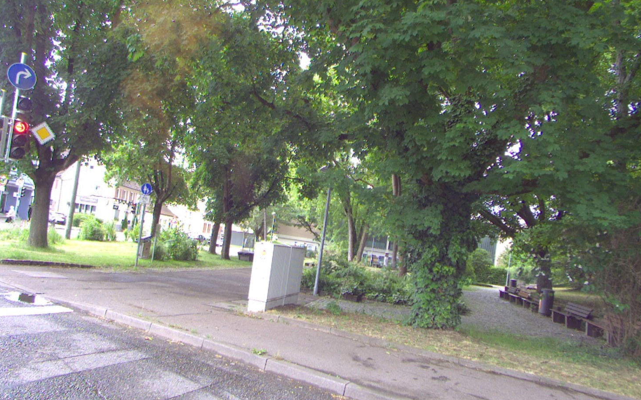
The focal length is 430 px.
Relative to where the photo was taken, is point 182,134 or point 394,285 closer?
point 394,285

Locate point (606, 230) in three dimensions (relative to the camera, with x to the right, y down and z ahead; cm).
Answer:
(393, 42, 624)

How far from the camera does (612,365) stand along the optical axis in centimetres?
767

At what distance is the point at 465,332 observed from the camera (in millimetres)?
8768

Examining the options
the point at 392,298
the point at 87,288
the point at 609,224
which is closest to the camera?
the point at 609,224

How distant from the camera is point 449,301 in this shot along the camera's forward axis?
27.9 feet

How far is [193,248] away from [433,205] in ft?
54.4

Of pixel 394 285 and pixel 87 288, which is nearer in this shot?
pixel 87 288

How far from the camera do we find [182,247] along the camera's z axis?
21186 millimetres

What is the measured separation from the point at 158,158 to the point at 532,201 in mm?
9482

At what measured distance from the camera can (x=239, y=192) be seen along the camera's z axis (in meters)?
25.3

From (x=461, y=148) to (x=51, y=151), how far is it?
16312 millimetres

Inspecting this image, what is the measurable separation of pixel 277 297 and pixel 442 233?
11.4 feet

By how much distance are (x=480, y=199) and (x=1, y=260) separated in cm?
1129

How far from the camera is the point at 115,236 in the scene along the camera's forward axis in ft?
104

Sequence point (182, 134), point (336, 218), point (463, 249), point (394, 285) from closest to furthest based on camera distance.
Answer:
point (463, 249), point (394, 285), point (182, 134), point (336, 218)

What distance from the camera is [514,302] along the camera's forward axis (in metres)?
23.8

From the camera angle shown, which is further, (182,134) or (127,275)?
(182,134)

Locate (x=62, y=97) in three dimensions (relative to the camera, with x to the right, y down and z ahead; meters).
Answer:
(-8.10, -3.09, 13.47)

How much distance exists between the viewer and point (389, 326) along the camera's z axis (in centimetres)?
846

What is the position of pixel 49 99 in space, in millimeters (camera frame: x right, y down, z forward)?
(-9089, -3228, 14309)

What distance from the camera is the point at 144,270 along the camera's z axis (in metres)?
14.5

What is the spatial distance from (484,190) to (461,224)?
61.0 inches
